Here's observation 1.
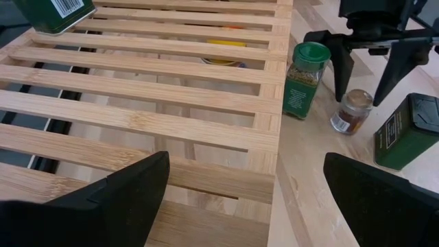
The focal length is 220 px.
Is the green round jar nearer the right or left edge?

right

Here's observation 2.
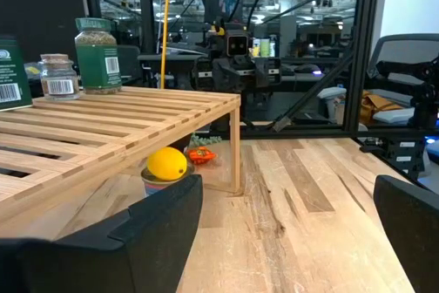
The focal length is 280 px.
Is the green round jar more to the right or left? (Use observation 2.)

left

